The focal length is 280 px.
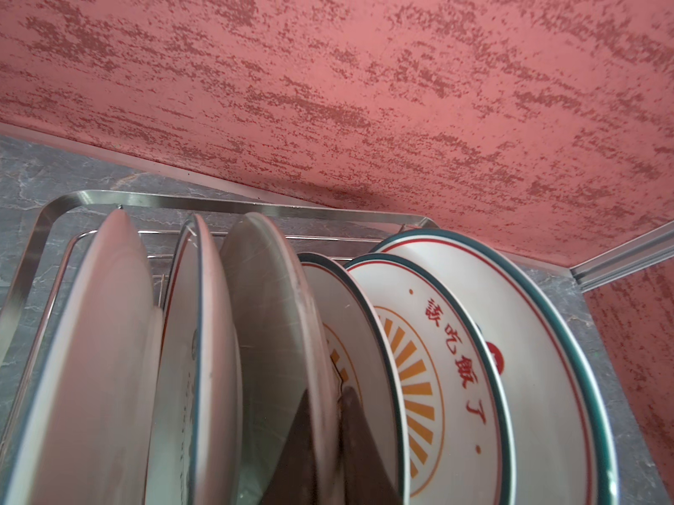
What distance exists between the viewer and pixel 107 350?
3.28 inches

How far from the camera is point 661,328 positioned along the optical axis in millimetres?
449

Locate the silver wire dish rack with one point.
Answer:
(35, 244)

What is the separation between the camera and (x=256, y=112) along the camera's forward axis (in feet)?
0.954

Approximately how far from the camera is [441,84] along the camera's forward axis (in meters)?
0.265

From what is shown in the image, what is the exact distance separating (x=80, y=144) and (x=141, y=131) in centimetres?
7.0

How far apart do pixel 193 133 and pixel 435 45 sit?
26.1cm

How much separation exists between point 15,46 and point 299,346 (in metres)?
0.383

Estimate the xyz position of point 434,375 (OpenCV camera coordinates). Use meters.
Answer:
(0.056, 0.067, 0.170)

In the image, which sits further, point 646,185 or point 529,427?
point 646,185

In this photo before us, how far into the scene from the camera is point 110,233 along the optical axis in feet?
0.333

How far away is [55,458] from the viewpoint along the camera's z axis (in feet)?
0.194

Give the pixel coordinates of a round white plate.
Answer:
(262, 306)

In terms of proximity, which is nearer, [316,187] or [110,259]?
[110,259]

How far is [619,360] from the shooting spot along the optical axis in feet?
1.609

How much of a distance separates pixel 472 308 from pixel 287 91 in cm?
24.1

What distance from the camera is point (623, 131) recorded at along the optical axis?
30.7 cm

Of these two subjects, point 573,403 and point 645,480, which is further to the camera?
point 645,480

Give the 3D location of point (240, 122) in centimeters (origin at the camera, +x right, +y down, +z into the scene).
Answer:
(-10.6, -13.2, 30.2)
